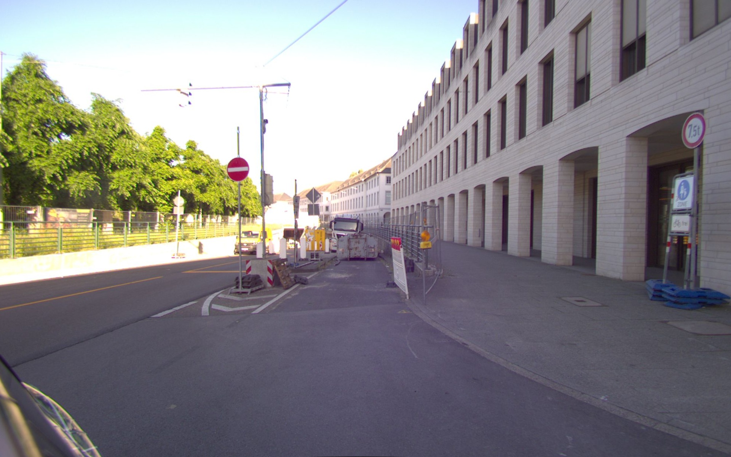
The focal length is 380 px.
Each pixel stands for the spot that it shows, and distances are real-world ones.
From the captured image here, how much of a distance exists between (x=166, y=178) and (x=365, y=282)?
30183mm

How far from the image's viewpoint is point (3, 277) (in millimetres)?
12346

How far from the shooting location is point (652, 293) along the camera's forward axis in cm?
807

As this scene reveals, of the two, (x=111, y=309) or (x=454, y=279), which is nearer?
(x=111, y=309)

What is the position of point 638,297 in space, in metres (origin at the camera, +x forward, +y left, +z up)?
(7.79, -5.71, -1.39)

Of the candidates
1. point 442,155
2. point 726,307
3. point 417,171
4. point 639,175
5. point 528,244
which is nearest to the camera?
point 726,307

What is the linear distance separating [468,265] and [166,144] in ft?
112

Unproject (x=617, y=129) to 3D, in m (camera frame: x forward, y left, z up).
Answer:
(10.09, -6.85, 2.52)

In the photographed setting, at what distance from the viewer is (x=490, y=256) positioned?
717 inches

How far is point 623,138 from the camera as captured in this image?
986cm

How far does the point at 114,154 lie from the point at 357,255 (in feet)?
68.2

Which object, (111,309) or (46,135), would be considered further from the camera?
(46,135)

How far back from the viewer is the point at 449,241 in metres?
31.3

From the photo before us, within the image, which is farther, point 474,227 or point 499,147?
point 474,227

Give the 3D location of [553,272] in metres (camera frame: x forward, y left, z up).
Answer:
(12.06, -6.14, -1.38)

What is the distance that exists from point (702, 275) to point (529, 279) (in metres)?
5.54

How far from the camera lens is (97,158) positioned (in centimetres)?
2724

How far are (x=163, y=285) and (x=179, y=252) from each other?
548 inches

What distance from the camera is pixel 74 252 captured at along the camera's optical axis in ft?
54.6

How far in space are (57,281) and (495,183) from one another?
19.4 metres

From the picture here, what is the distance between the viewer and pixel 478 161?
75.8 feet

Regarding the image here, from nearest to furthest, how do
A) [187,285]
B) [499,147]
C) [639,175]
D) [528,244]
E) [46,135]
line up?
[639,175]
[187,285]
[528,244]
[499,147]
[46,135]

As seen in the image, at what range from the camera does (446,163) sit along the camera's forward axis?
1258 inches
